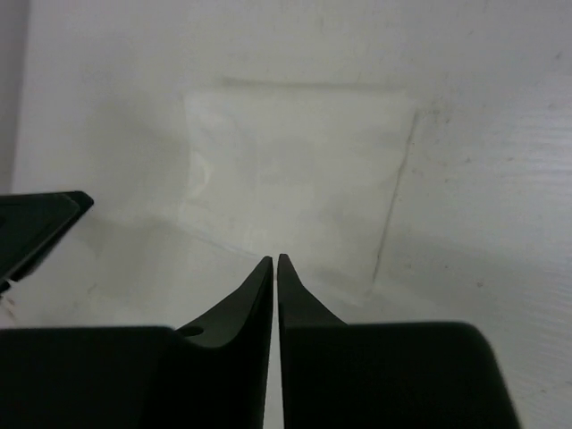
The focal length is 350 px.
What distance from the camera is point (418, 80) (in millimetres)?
190

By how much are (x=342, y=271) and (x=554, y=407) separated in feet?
0.383

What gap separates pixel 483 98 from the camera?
173 mm

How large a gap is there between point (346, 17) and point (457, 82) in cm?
8.2

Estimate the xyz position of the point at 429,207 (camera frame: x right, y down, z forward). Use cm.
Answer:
(7.6, -0.5, 18.7)

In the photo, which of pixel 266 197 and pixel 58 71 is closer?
pixel 266 197

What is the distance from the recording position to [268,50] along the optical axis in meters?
0.249

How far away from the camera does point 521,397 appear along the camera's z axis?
163 millimetres

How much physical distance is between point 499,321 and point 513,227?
0.046m

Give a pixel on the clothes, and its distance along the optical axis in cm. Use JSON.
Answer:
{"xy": [295, 171], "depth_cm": 23.5}

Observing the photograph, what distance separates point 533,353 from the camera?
16.1 centimetres

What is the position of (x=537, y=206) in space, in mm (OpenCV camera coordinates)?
(115, -5, 160)

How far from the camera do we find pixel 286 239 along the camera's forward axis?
0.239 meters

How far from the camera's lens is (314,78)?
227 mm

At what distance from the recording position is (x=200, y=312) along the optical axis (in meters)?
0.285

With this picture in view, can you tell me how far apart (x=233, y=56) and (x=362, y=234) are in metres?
0.169

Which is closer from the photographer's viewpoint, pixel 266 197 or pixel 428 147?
pixel 428 147

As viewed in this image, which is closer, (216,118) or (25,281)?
(216,118)
